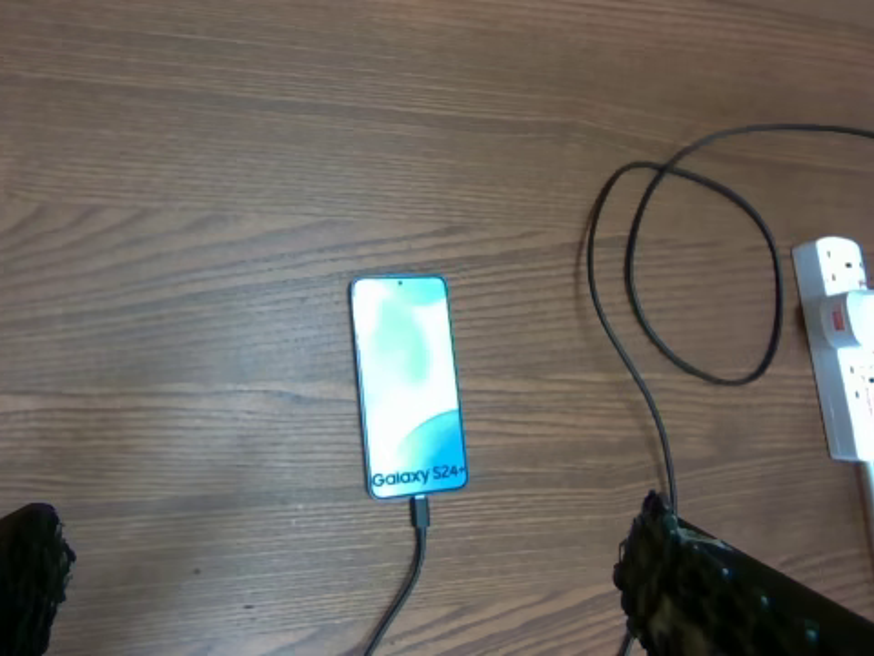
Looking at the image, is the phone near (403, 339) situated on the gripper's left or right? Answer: Hmm, right.
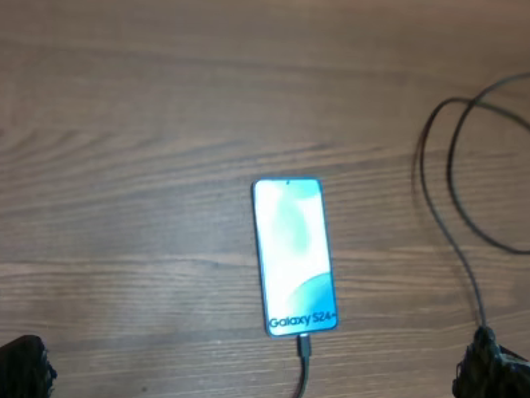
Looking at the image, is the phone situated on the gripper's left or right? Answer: Hmm, right.
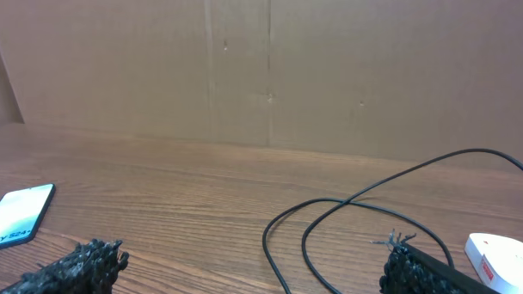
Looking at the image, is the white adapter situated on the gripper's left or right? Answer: Hmm, right.
